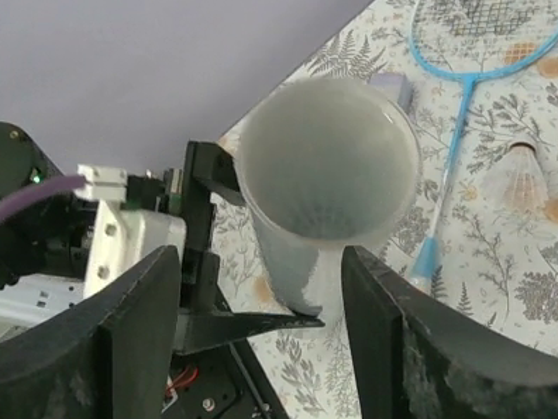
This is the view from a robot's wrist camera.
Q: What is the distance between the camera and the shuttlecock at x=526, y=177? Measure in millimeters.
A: 576 mm
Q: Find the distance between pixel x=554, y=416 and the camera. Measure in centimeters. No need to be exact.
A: 5 cm
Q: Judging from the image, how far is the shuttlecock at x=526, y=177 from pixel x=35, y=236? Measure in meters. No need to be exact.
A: 0.48 m
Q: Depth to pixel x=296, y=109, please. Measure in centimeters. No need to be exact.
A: 20 cm
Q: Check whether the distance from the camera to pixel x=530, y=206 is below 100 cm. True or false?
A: true
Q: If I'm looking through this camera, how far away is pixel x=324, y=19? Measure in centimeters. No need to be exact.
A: 85 cm
